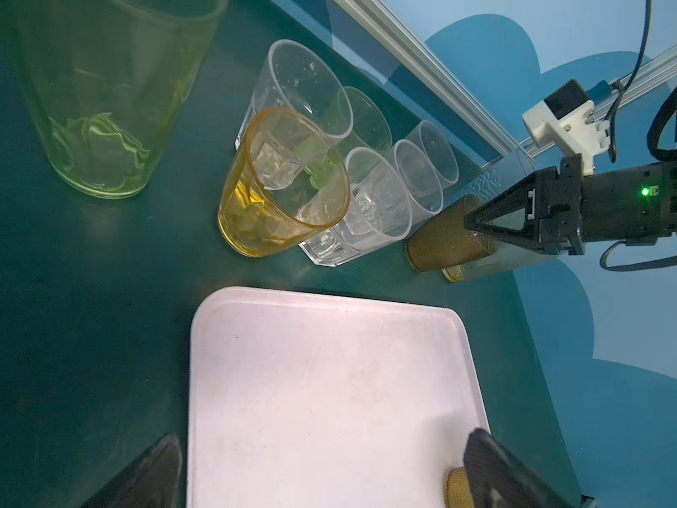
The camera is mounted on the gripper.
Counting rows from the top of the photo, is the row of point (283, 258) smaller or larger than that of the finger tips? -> Smaller.
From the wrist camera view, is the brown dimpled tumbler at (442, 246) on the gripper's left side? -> No.
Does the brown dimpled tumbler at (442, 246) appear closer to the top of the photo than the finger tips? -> Yes.
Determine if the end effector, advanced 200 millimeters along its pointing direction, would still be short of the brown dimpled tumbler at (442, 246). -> Yes.
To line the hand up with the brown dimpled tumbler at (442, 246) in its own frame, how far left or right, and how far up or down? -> 150 millimeters to the right; 47 millimeters down.
